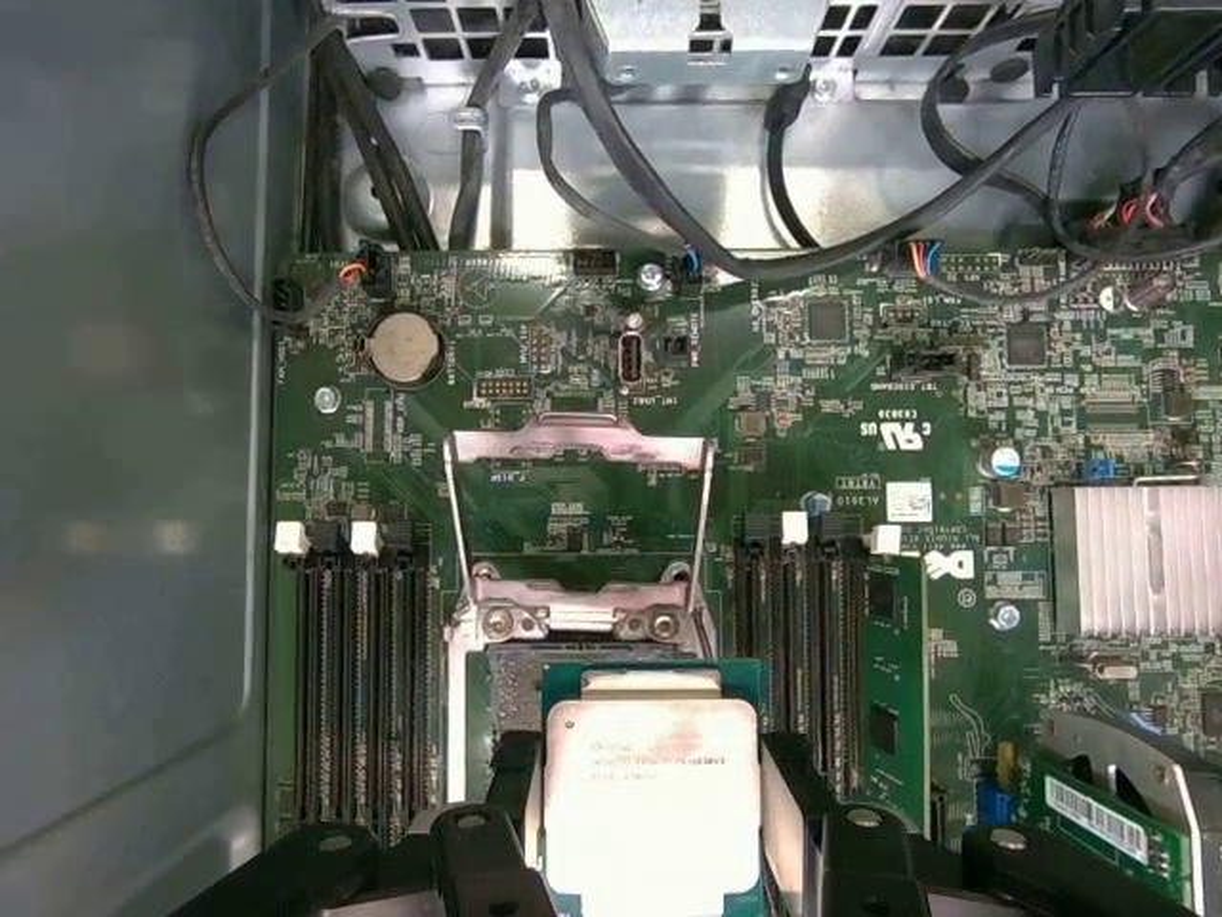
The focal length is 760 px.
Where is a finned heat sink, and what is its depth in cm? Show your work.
Pixel: (1138, 562)
Edge pixels: (1147, 488), (1147, 635)
Apparent size = 635 - 488 = 147 px
Physical size ≈ 4.0 cm
Distance = focal length · physical size / apparent size = 760 · 4.0 / 147 = 20.7 cm
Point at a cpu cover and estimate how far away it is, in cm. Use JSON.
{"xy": [573, 442], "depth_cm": 21.8}
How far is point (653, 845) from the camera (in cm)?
15.1
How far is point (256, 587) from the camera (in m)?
0.21
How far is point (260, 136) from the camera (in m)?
0.21
